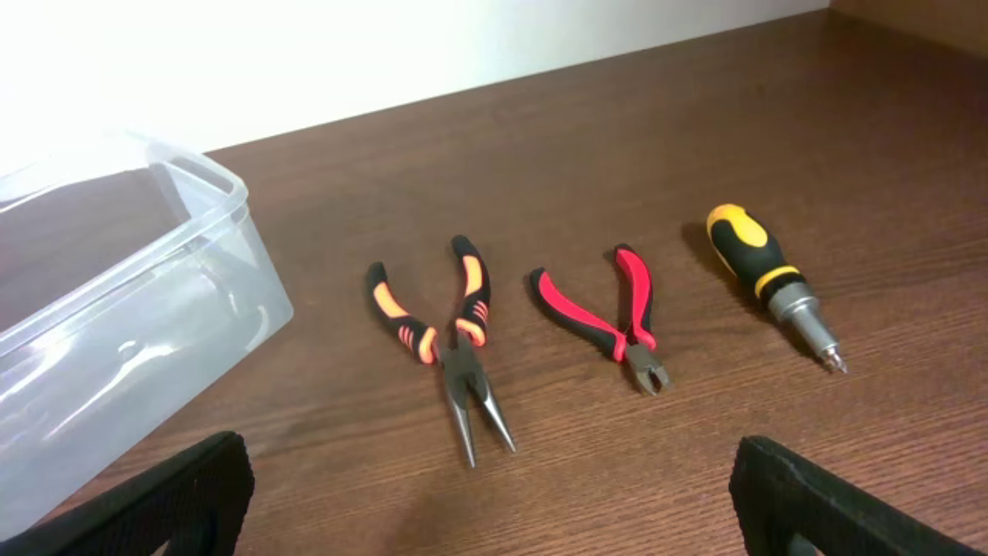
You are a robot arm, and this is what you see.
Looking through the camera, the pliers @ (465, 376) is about 265 millimetres away.
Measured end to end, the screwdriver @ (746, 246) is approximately 114 millimetres.
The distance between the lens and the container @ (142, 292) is 237 millimetres.
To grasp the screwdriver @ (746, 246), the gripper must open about 24 millimetres.
